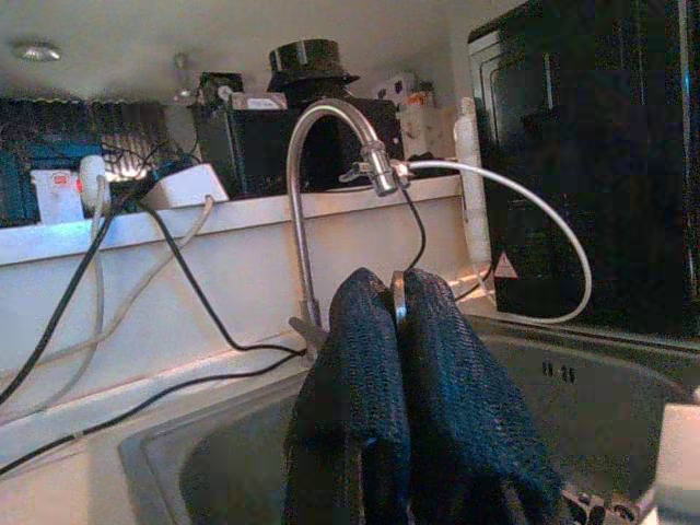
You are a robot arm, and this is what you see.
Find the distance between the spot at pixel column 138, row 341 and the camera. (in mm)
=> approx. 534 mm
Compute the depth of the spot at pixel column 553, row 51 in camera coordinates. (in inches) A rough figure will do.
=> approx. 22 in
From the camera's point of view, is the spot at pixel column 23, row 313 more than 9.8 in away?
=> yes
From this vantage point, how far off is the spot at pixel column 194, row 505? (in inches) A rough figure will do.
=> approx. 15 in
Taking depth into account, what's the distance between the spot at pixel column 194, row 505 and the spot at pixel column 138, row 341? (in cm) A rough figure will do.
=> approx. 22 cm
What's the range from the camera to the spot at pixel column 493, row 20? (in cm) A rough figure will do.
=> approx. 62 cm
